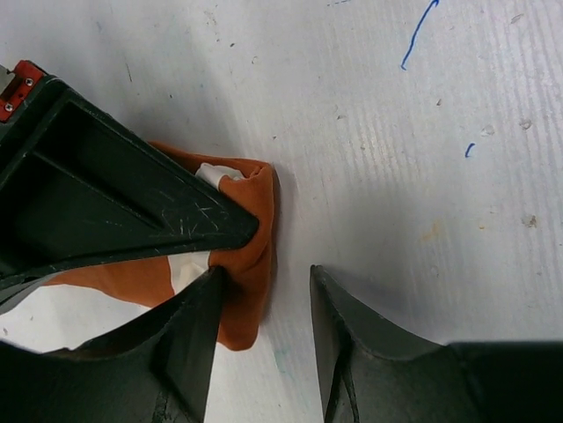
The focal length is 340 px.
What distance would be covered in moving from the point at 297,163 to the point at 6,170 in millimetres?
103

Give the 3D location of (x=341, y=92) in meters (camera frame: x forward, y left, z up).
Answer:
(0.135, -0.021, 0.048)

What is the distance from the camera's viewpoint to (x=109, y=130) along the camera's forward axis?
119mm

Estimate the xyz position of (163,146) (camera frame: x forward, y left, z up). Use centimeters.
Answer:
(17.2, 6.2, 3.4)

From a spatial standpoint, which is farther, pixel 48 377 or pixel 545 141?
pixel 545 141

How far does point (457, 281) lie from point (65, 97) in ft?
0.495

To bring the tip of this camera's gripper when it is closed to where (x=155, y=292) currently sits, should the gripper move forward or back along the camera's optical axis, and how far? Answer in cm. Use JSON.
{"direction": "forward", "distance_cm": 3.7}

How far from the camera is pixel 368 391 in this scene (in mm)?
53

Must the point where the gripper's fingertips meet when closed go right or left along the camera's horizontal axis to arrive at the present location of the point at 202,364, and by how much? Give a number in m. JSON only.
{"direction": "left", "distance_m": 0.018}

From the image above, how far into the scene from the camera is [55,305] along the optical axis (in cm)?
24.6

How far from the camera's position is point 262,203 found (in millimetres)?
139

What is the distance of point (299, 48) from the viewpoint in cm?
13.9

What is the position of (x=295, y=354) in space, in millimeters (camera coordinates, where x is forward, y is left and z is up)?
(163, -4, -67)

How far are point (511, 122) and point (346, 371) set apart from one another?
0.099 meters

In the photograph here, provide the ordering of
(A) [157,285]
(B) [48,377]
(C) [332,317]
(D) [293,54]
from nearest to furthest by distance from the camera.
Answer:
(B) [48,377], (C) [332,317], (D) [293,54], (A) [157,285]

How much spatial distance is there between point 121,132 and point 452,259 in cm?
12.7

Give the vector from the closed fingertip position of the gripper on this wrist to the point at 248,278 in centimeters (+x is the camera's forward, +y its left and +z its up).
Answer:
(-0.3, 0.8, -0.2)

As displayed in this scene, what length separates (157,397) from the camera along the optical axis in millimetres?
65

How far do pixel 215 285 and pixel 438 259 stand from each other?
84 millimetres

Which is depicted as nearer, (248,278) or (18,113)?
(18,113)

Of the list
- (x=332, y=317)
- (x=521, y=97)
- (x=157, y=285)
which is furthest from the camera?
(x=157, y=285)

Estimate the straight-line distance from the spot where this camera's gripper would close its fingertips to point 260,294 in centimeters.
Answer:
1.2

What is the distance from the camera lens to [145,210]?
0.128 meters

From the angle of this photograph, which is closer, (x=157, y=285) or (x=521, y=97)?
(x=521, y=97)

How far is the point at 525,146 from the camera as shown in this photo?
0.112 meters

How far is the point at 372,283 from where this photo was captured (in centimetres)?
14.1
